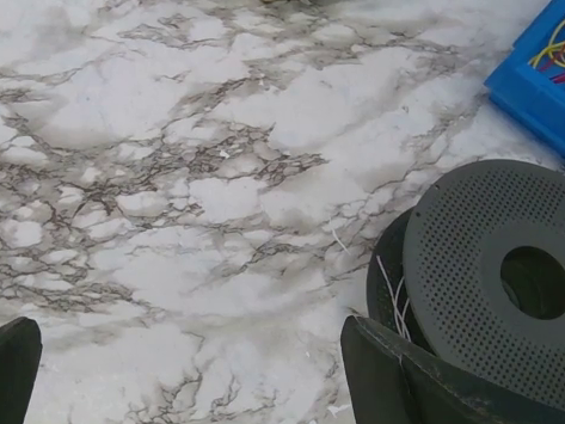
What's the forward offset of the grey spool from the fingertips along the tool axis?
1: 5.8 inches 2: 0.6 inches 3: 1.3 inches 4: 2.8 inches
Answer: 1
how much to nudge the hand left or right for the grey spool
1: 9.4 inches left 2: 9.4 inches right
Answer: 2
